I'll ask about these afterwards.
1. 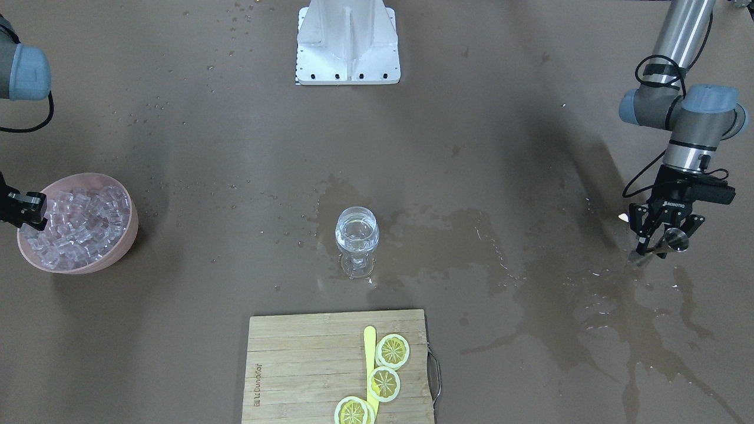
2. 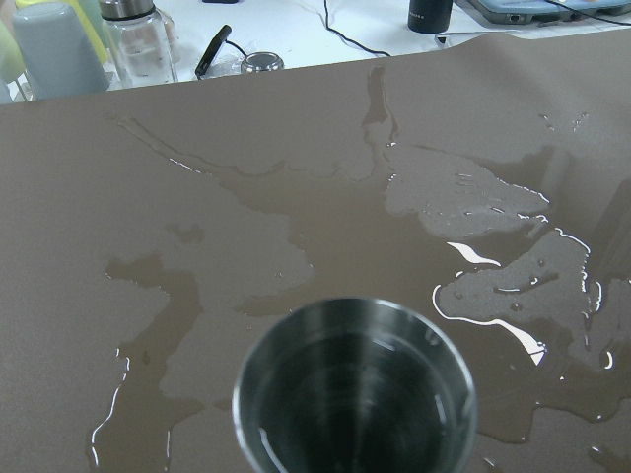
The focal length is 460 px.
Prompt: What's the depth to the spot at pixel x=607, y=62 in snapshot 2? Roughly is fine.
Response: Roughly 45 centimeters.

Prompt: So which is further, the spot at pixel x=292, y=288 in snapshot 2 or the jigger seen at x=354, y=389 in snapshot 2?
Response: The spot at pixel x=292, y=288 in snapshot 2.

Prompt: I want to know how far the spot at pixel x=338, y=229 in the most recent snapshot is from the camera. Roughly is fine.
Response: Roughly 29 centimeters.

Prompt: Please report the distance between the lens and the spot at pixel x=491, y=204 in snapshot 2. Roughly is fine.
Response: Roughly 30 centimeters.

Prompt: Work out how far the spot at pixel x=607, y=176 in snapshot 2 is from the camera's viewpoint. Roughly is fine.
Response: Roughly 32 centimeters.

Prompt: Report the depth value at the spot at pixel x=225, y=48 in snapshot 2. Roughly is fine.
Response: Roughly 73 centimeters.

